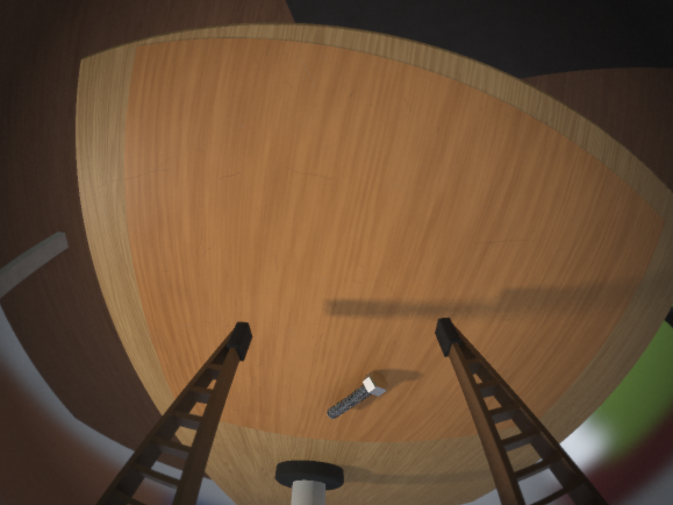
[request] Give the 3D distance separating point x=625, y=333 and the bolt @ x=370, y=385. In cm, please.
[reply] 34.6 cm
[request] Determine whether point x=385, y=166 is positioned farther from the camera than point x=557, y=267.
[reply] no
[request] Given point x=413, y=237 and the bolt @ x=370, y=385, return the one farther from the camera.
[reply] the bolt @ x=370, y=385
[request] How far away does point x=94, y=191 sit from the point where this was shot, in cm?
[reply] 11.8 cm
